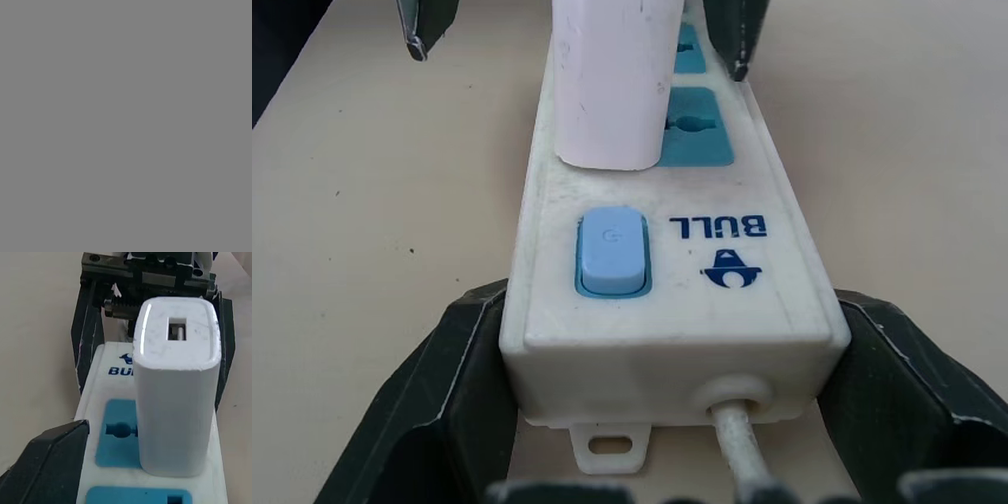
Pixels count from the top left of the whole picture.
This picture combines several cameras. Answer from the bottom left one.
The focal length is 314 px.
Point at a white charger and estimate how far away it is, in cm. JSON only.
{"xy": [176, 384], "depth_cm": 8.7}
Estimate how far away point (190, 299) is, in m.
0.112
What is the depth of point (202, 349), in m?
0.090
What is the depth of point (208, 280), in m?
0.179
